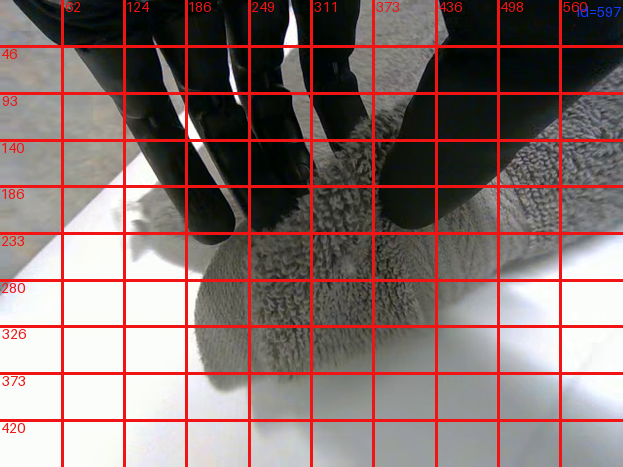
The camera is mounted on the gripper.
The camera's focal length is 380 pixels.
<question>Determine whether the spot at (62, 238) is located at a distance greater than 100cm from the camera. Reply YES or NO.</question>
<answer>NO.</answer>
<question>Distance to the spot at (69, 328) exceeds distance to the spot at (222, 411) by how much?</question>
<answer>11.2cm.</answer>
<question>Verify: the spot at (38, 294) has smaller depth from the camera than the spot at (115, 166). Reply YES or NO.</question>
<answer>YES.</answer>
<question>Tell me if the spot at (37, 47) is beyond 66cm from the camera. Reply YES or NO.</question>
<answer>NO.</answer>
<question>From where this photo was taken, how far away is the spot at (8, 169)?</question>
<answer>45.2cm.</answer>
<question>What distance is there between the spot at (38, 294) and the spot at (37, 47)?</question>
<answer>27.9cm.</answer>
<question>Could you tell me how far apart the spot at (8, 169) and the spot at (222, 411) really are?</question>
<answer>44.6cm.</answer>
